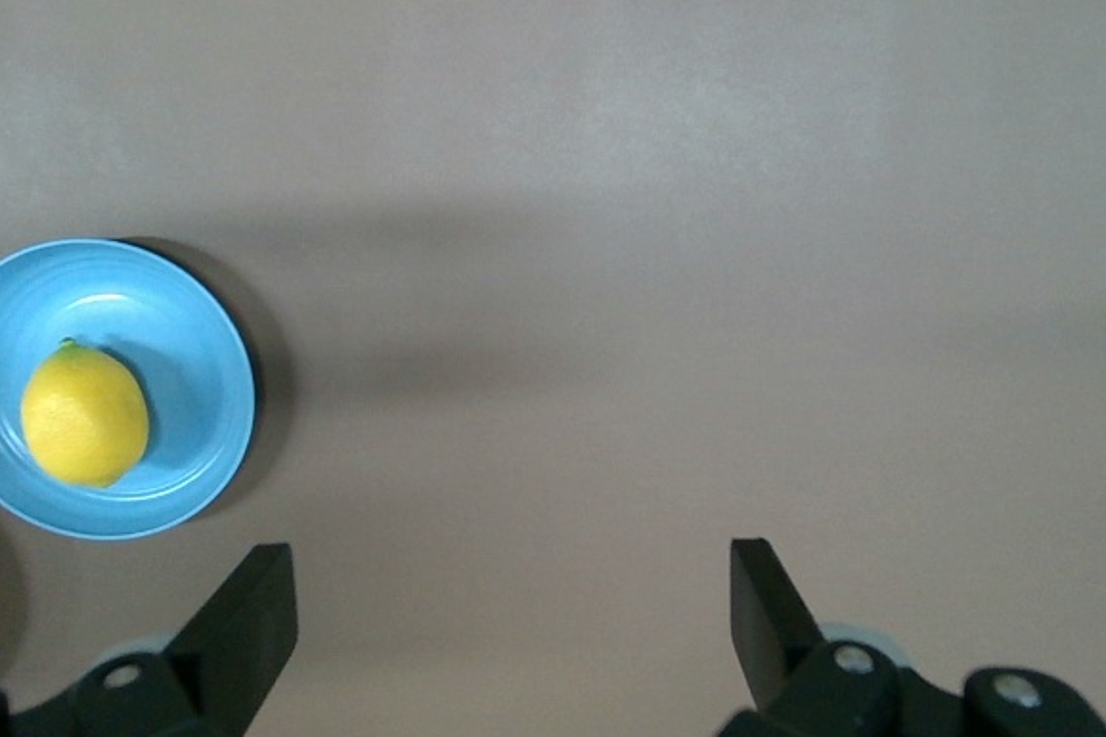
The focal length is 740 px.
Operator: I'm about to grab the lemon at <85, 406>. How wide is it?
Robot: ~78 mm.
